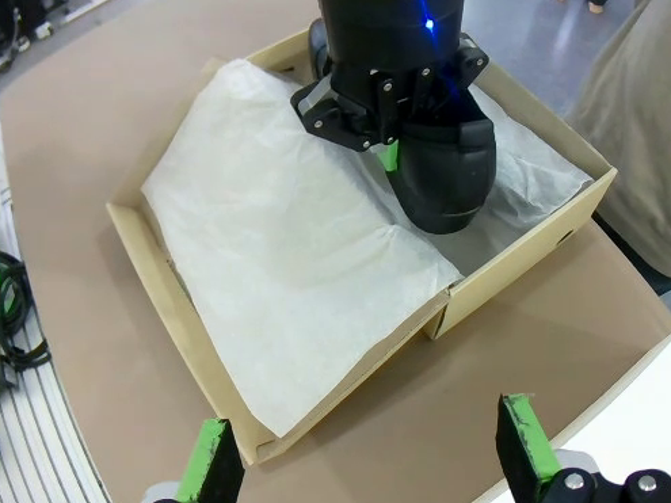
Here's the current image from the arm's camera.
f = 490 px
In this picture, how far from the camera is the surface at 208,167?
Approximately 479 mm
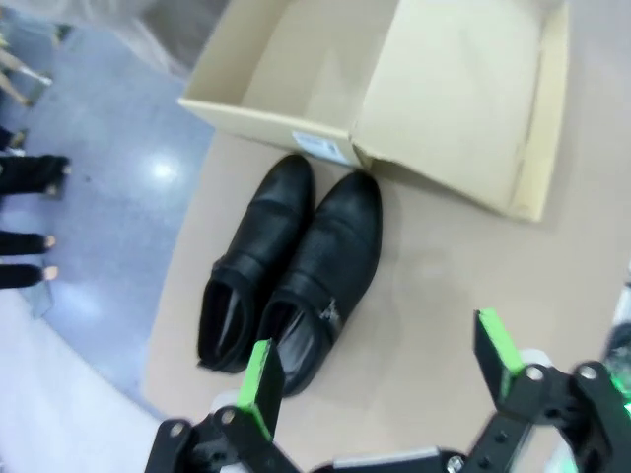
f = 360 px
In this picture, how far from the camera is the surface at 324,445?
Approximately 427 mm
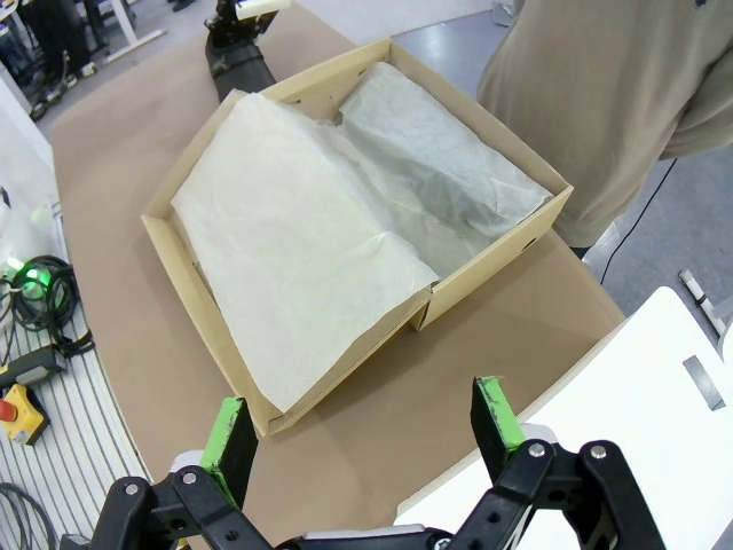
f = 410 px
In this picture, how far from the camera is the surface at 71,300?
Approximately 626 mm
